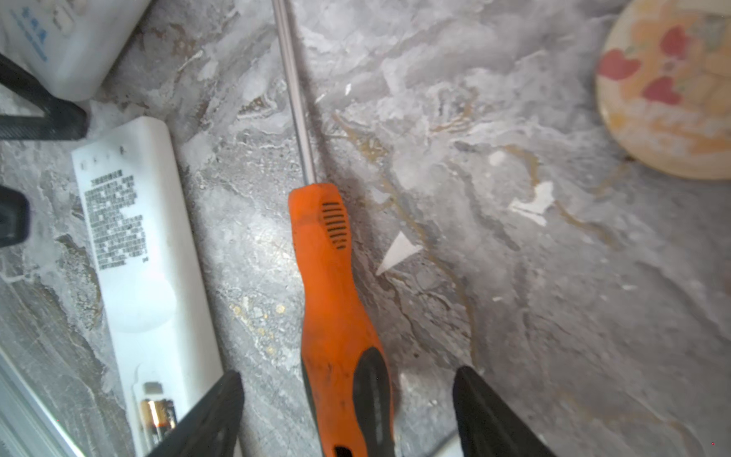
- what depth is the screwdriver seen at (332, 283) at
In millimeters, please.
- It's about 94 mm away.
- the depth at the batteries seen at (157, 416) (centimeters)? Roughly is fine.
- I'd say 12 cm.
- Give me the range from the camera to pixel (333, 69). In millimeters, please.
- 107 mm.
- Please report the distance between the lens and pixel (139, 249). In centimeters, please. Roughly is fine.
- It's about 11 cm away.
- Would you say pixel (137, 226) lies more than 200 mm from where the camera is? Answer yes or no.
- No.
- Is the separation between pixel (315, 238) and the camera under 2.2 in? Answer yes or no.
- No.
